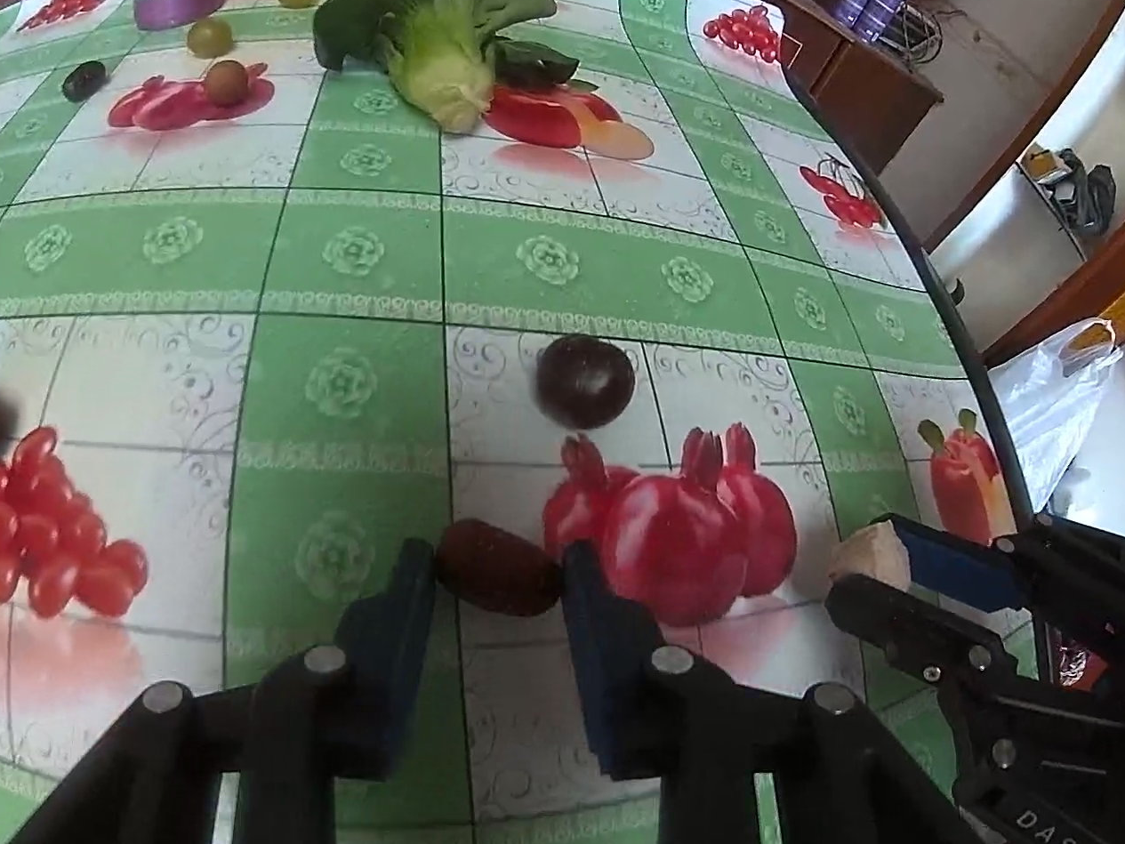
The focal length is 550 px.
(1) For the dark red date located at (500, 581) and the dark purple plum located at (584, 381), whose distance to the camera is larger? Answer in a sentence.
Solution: As for the dark red date located at (500, 581) and the dark purple plum located at (584, 381), the farther away is the dark purple plum.
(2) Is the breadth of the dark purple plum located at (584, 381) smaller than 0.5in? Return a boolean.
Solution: false
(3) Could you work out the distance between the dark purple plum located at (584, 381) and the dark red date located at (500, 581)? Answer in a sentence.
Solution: The dark red date located at (500, 581) lies at a distance from the dark purple plum located at (584, 381) of about 2.3in.
